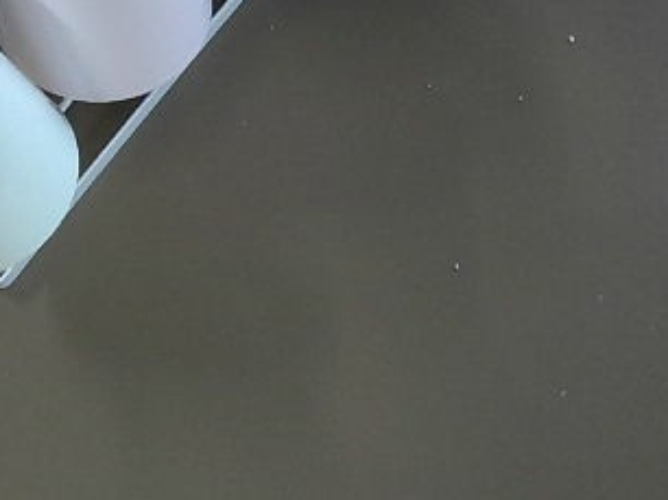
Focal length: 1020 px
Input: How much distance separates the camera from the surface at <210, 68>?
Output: 42.9 cm
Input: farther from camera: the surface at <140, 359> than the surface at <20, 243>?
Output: yes
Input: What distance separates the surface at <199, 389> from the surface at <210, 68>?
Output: 13.5 cm
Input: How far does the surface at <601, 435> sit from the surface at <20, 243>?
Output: 24.2 cm
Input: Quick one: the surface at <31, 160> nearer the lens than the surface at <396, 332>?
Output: yes
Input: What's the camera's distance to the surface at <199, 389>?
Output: 41.3 cm
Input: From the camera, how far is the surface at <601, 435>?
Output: 42.0 cm
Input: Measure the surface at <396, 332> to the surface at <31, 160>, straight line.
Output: 17.6 cm
